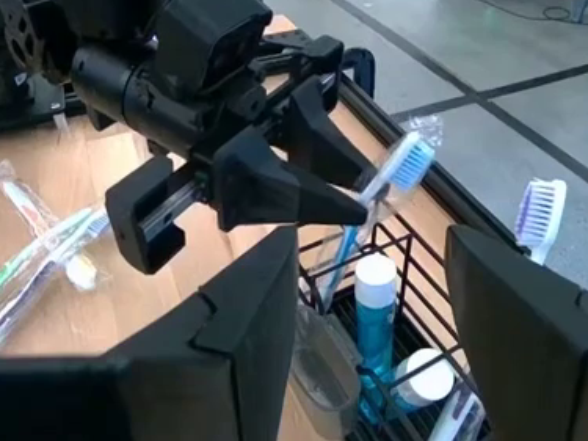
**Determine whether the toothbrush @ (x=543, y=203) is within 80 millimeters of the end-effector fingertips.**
No.

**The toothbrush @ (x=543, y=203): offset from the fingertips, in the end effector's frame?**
Right: 84 millimeters, down: 41 millimeters, forward: 108 millimeters.

